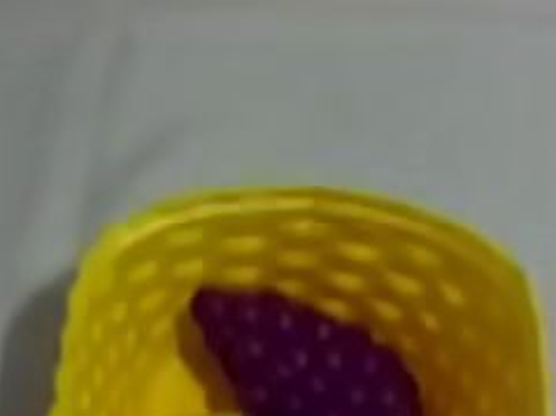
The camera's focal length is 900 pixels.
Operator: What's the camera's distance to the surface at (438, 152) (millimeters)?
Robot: About 531 millimeters
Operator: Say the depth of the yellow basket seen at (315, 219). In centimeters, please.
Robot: About 40 centimeters
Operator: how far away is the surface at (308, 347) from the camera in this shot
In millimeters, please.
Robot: About 414 millimeters
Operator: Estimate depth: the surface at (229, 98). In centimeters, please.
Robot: About 54 centimeters
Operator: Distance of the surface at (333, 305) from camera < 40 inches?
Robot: Yes
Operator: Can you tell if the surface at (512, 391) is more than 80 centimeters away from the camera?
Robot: No
